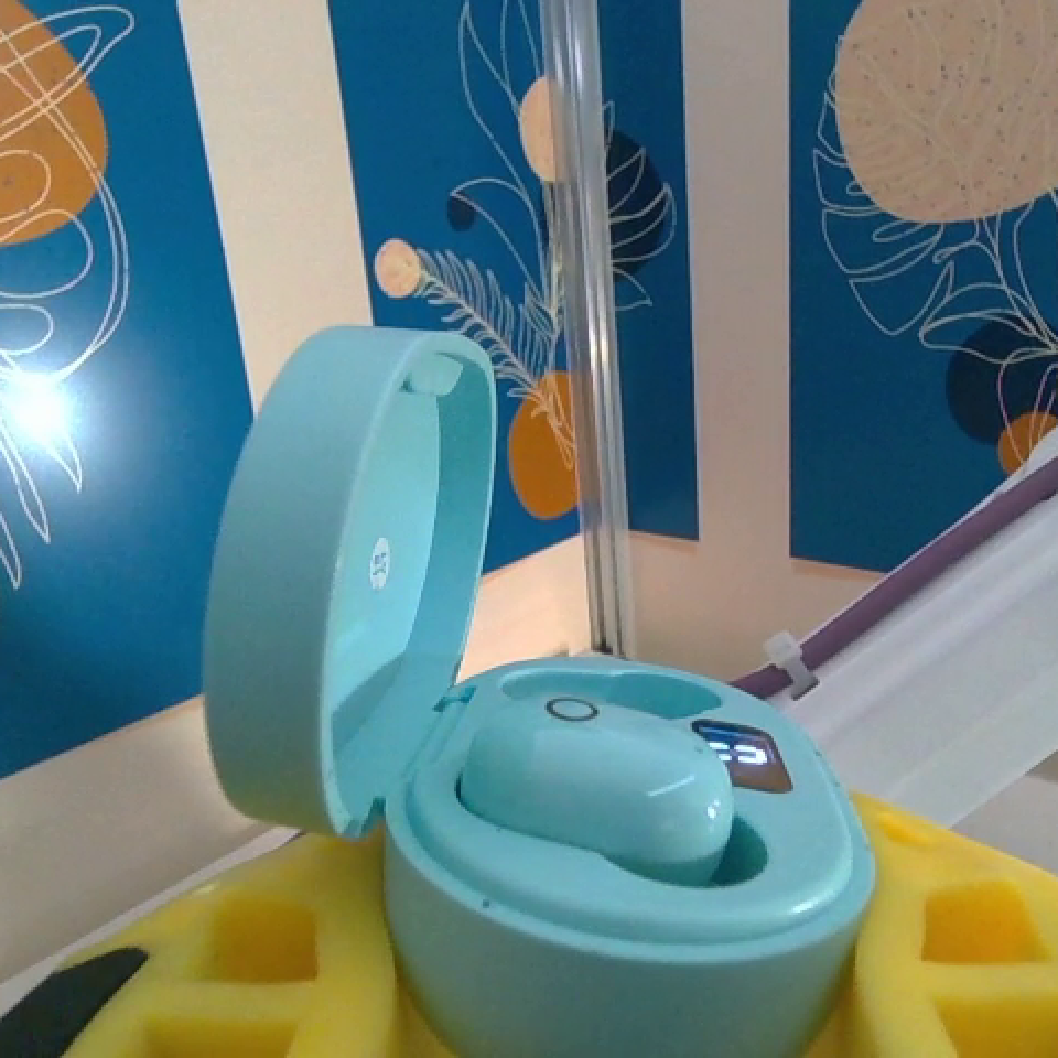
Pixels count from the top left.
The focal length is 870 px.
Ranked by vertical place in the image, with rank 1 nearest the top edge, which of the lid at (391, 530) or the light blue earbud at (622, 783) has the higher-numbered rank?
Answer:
The light blue earbud
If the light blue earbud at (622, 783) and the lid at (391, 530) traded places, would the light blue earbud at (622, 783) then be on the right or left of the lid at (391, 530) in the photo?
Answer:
Left
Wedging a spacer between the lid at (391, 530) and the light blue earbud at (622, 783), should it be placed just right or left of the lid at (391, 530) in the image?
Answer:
Right
